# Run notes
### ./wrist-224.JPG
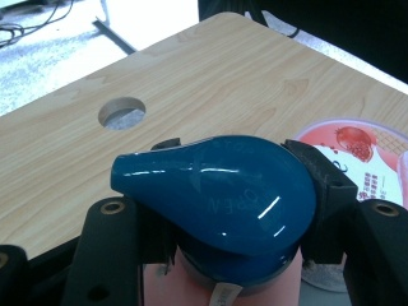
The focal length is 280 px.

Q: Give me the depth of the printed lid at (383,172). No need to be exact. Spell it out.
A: one hundred fifty-eight millimetres
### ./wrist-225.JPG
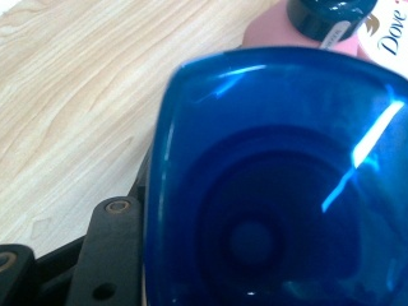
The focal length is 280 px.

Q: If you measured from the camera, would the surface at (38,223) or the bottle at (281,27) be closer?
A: the bottle at (281,27)
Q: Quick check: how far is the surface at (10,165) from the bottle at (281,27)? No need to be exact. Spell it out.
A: two hundred thirty-seven millimetres
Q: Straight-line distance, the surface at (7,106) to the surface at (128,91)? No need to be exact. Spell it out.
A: one hundred nine millimetres
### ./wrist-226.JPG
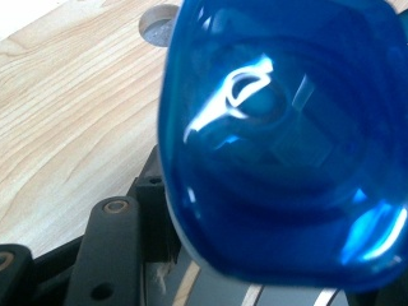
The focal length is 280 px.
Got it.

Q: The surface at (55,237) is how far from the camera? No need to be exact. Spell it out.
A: one hundred eighty-five millimetres
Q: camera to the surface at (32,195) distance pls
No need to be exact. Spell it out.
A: one hundred ninety-five millimetres
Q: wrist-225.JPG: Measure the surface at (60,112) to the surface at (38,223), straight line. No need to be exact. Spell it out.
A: ninety-six millimetres
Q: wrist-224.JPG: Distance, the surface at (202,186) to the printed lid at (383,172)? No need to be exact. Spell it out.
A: one hundred thirty-seven millimetres
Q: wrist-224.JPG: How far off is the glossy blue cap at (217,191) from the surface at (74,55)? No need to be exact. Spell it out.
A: one thousand five hundred fifty-seven millimetres
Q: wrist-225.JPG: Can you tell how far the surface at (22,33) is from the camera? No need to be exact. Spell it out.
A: two hundred sixty-nine millimetres
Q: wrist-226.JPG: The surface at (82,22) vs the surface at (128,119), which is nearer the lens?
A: the surface at (128,119)
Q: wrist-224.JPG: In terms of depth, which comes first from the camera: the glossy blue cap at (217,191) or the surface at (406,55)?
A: the glossy blue cap at (217,191)
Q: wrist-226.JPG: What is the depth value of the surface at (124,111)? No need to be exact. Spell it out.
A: two hundred nineteen millimetres
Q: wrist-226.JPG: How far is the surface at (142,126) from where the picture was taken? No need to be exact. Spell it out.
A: two hundred fifteen millimetres
